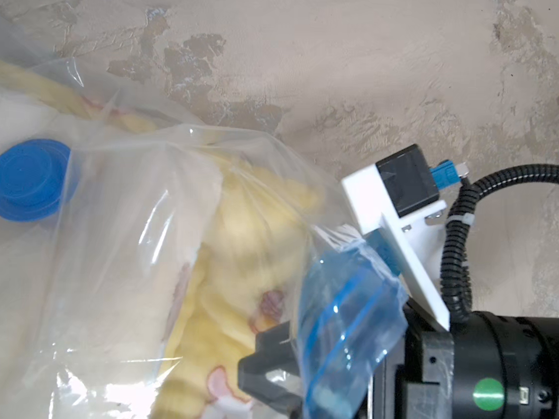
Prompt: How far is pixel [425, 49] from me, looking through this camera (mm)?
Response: Approximately 379 mm.

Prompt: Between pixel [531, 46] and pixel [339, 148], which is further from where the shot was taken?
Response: Pixel [531, 46] is deeper.

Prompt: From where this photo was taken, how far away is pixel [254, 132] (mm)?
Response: Looks like 323 mm.

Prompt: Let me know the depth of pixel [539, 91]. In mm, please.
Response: Approximately 397 mm.

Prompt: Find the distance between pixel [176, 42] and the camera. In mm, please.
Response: 330 mm.

